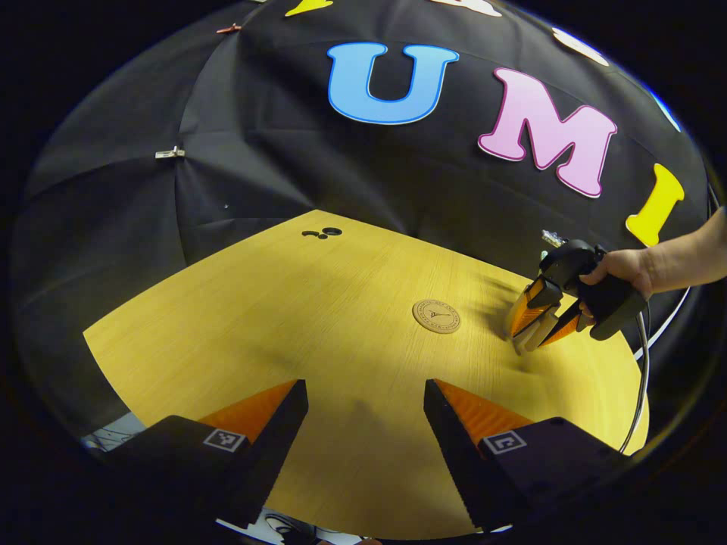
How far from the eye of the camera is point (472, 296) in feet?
1.586

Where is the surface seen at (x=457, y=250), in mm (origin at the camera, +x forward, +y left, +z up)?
(684, -279, 77)

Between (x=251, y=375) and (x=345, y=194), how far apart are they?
0.609 m

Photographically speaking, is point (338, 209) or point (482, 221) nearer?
point (482, 221)

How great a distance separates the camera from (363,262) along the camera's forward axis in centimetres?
52.9

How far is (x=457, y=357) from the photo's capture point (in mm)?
319

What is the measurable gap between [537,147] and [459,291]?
449 millimetres

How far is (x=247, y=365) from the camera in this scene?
0.801 feet

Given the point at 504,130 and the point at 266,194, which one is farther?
the point at 266,194

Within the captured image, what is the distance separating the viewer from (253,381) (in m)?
0.227

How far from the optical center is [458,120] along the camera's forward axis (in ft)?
1.400

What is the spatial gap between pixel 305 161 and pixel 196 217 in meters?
0.384

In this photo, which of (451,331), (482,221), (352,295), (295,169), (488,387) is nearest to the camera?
(488,387)

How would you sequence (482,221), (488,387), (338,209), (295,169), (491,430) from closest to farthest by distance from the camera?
(491,430) < (488,387) < (482,221) < (295,169) < (338,209)

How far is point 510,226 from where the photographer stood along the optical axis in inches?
22.09

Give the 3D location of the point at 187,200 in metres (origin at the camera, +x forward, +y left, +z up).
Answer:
(0.556, 0.528, 0.249)

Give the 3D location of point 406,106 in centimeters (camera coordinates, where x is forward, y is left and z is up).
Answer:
(43.6, -9.7, 44.3)

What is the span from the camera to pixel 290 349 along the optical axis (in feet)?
0.933

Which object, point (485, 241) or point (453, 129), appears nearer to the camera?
point (453, 129)

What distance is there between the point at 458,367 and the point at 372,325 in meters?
0.147

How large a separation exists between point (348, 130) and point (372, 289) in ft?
1.549

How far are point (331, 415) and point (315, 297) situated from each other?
0.222 metres

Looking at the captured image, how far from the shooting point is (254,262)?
444 millimetres
